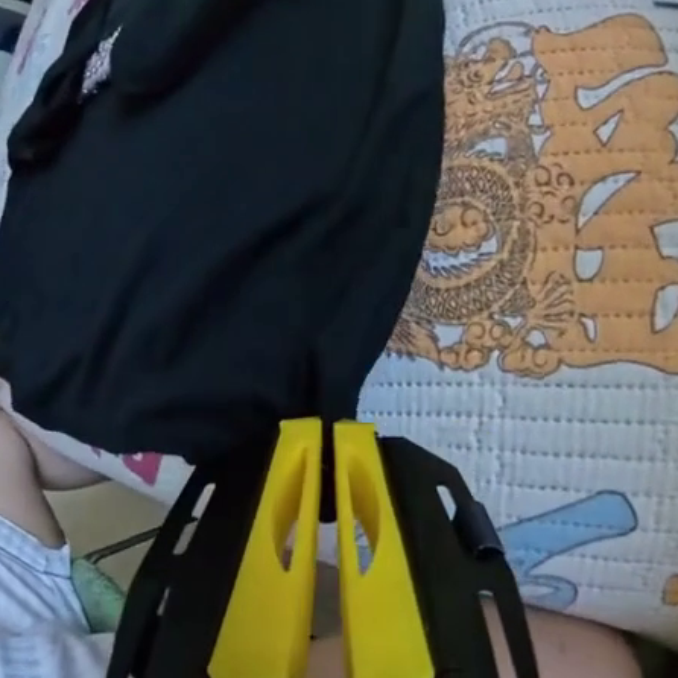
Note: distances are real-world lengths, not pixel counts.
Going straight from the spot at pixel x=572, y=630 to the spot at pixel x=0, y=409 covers 712 mm.
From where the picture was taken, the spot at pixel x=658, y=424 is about 118 mm away.
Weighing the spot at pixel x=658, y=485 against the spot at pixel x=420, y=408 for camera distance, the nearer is the spot at pixel x=658, y=485.
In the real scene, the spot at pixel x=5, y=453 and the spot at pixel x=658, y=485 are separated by 676 mm, point to point.
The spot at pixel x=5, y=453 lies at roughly 465 mm from the camera.
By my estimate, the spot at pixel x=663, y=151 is 125 mm from the camera.
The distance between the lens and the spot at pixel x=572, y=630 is 127 mm.
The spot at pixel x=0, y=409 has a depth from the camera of 511 mm.
